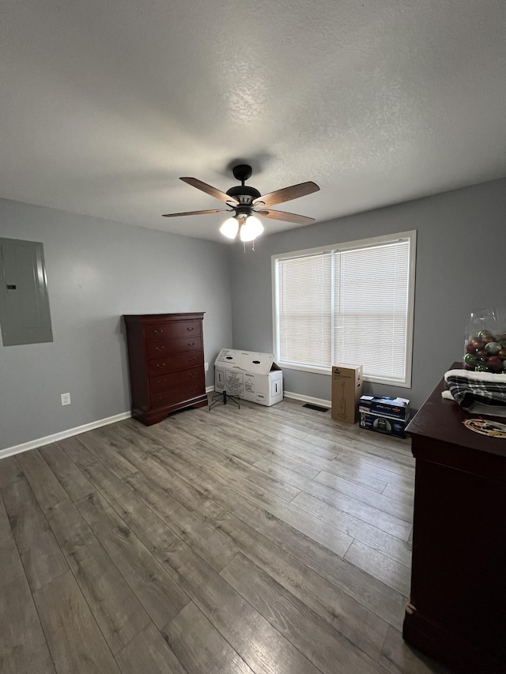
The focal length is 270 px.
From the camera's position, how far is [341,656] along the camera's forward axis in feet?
3.41

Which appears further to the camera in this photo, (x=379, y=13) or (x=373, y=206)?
(x=373, y=206)

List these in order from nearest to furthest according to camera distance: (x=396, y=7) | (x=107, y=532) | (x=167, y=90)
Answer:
(x=396, y=7) < (x=167, y=90) < (x=107, y=532)

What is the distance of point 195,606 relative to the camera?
1.23m

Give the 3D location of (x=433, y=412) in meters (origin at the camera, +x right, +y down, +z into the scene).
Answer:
(0.74, 0.31, 1.09)

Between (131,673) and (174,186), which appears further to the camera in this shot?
(174,186)

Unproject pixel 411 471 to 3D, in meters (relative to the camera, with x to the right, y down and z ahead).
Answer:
(1.29, 1.09, 2.16)

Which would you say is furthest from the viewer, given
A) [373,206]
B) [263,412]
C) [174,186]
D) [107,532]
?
[263,412]

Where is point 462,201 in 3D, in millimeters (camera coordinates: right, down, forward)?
(1907, -1233, 2422)

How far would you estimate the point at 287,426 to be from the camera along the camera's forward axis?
9.85 feet

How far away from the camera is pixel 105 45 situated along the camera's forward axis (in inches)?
41.3

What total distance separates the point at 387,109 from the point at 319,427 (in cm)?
270

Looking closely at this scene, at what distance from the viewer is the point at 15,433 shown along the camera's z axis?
101 inches

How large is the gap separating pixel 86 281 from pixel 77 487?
6.76 feet

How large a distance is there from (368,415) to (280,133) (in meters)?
2.64

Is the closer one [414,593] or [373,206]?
[414,593]

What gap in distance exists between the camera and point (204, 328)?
13.8ft

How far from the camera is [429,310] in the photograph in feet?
8.79

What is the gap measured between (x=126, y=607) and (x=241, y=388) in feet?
8.99

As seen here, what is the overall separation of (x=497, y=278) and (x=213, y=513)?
2991 mm

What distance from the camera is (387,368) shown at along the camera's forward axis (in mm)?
3041

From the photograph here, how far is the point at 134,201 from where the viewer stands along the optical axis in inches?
100

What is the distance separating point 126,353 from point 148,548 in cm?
230
